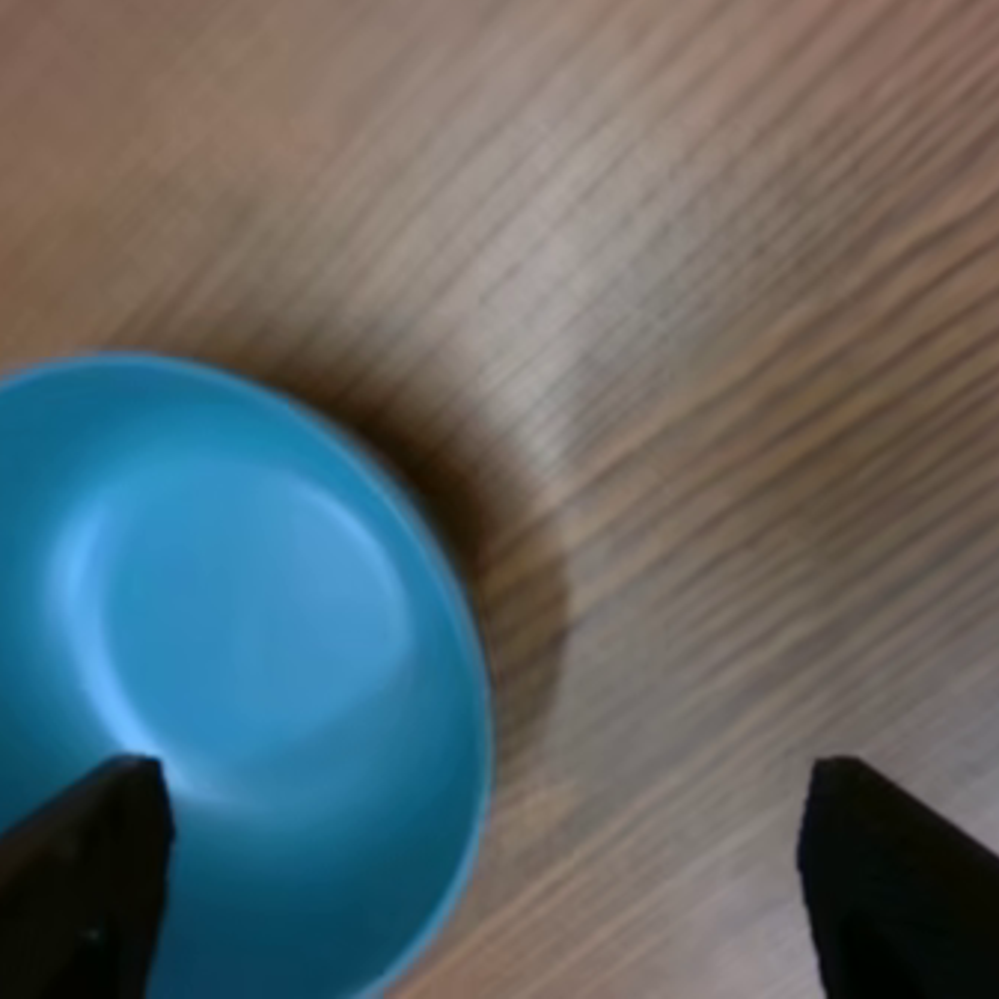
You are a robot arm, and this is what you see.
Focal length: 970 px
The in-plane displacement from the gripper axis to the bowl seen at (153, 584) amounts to 9.5 centimetres to the left and 8.1 centimetres down.
